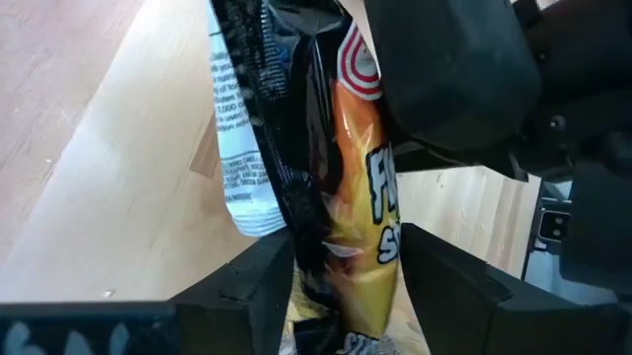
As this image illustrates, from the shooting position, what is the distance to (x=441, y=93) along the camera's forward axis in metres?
0.077

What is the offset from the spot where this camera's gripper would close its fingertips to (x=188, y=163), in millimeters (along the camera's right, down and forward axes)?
(-70, -27, 36)

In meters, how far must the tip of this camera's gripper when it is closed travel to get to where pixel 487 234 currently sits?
0.327

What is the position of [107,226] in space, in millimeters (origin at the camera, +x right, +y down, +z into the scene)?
(-84, 18, 127)

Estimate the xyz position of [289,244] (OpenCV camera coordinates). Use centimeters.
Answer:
(-0.8, 1.8, 9.2)

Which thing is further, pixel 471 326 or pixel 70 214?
pixel 70 214

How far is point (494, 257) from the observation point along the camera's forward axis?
0.392 metres

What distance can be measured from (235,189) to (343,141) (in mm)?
37

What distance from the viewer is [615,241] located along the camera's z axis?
109mm

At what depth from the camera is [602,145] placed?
112 millimetres

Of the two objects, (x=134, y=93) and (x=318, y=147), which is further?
(x=134, y=93)

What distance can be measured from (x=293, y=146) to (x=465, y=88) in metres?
0.045

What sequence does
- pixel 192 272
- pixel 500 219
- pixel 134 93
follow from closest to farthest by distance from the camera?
pixel 134 93
pixel 192 272
pixel 500 219

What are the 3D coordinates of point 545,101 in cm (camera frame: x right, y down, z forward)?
(8.6, -3.0, 12.0)

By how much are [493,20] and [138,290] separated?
0.158 m

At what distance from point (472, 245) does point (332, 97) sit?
32.6 cm

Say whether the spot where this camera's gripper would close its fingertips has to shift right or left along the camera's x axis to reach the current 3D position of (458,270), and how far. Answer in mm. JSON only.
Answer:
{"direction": "right", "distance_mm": 21}

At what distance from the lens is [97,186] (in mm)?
123

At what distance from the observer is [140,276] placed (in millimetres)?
136

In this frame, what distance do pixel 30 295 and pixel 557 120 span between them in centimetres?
20.3

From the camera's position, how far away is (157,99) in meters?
0.135

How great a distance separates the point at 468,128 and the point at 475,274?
40 millimetres

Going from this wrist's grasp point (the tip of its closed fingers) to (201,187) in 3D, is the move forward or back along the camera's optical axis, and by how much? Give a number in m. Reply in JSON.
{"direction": "forward", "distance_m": 0.041}

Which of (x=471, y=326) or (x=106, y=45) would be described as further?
(x=106, y=45)

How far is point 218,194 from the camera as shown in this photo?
0.156m

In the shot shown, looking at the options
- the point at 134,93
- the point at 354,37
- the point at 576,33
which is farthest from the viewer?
the point at 134,93

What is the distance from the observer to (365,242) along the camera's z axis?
0.288 ft
